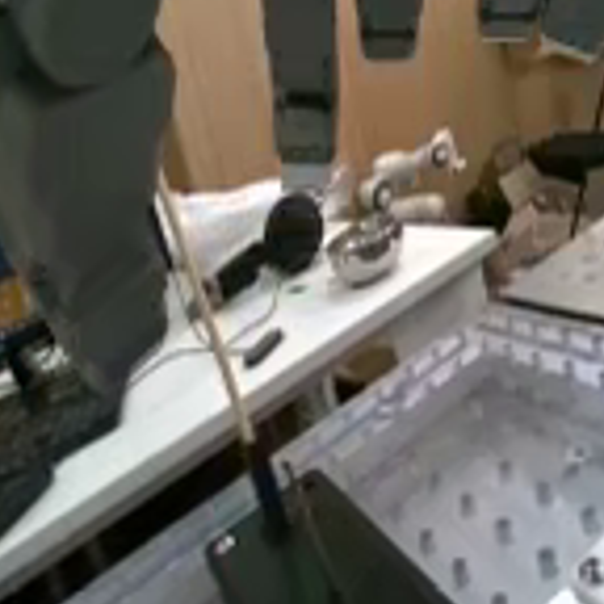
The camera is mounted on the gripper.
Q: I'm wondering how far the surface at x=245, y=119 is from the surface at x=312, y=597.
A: ~238.1 cm.
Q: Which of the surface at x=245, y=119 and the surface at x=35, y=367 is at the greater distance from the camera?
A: The surface at x=245, y=119.
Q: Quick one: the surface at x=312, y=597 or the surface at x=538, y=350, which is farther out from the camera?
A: The surface at x=538, y=350.
